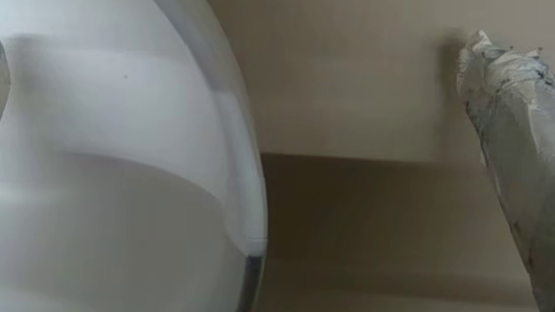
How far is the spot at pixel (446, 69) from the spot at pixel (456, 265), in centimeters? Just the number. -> 10.6
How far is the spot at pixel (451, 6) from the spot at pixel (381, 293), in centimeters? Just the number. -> 12.5
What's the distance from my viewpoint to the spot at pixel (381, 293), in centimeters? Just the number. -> 19.3
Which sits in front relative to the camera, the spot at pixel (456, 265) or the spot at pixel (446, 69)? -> spot at pixel (456, 265)
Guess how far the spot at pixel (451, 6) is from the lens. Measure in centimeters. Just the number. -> 25.8
